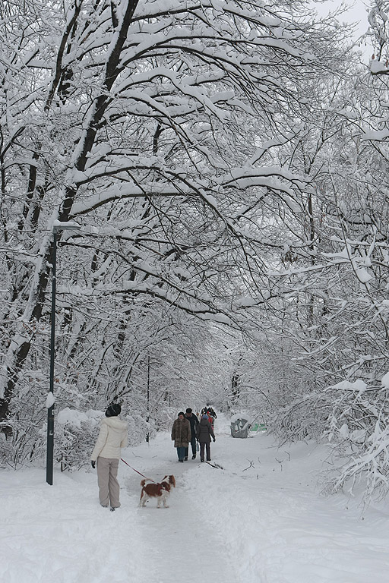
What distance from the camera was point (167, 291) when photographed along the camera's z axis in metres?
11.5

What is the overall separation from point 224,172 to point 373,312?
380cm

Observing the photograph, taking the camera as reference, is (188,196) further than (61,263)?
No

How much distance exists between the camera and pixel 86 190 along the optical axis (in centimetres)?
1083

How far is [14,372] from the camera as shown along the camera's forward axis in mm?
10805

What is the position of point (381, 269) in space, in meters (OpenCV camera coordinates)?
(3.13, -0.36, 9.57)

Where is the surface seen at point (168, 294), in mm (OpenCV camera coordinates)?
(-522, 68, 11359)

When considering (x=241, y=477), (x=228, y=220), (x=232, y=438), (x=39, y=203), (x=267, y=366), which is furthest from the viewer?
(x=232, y=438)

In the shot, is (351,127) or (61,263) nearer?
(351,127)

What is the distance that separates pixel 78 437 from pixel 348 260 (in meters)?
8.02

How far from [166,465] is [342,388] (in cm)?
1133

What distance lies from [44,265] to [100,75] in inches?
146

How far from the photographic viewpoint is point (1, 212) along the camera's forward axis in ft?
37.8

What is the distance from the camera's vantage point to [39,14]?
8.20 m

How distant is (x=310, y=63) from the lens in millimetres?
9438

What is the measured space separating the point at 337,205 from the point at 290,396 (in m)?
10.9

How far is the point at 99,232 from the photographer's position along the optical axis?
10.2 m

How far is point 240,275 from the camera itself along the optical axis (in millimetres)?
10250

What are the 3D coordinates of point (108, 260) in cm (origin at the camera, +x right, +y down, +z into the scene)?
(-212, -76, 1401)

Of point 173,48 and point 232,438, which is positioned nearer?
point 173,48

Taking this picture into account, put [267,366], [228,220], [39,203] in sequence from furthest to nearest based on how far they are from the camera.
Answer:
[267,366], [39,203], [228,220]

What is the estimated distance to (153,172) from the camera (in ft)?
38.3

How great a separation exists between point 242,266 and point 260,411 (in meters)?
14.6
